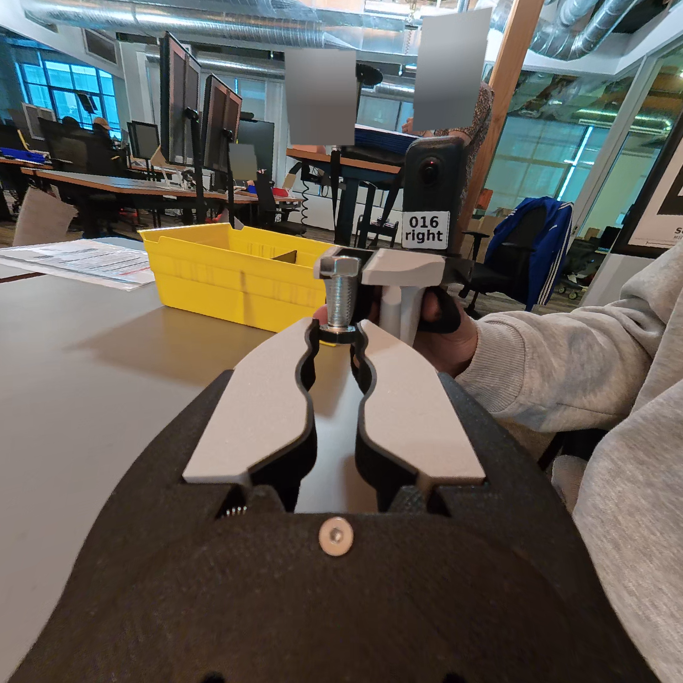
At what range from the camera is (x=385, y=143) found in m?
1.447

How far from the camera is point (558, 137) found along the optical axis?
190.52 inches

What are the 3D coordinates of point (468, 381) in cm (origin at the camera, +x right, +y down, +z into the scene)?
(11.3, 3.6, 25.5)

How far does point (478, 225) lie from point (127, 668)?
4839 mm

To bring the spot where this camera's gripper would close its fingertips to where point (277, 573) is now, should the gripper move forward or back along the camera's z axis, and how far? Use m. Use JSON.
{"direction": "back", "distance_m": 0.099}

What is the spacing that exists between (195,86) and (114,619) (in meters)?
1.368

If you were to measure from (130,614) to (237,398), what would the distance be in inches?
1.89

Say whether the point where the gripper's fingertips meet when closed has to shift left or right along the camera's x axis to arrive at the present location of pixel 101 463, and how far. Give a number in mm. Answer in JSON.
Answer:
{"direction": "left", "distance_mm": 161}

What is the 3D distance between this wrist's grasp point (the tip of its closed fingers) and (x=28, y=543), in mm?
198

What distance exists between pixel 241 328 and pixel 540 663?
0.399 meters

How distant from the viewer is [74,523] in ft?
0.526

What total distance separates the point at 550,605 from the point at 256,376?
0.266ft

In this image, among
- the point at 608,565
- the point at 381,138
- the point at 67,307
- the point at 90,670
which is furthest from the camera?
the point at 381,138

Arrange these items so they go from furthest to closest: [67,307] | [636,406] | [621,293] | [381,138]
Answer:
[381,138]
[67,307]
[621,293]
[636,406]

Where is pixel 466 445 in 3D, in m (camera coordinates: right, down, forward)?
(0.030, 0.025, 0.070)

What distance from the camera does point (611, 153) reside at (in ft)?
10.171

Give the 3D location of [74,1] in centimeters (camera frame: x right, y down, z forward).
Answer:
(-389.9, -496.6, 419.1)

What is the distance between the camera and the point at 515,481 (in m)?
0.062

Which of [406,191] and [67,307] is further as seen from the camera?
[67,307]

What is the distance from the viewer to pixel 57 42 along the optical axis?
4.939 meters

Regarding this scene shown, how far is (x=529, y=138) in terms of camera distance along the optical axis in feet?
16.245

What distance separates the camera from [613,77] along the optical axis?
3030 mm

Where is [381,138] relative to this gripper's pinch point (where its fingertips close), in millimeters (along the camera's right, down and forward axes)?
(203, -1006, 1289)

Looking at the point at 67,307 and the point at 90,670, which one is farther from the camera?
the point at 67,307

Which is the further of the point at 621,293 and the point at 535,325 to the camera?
the point at 621,293

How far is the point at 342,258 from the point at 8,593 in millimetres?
215

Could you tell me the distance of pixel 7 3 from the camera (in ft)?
14.146
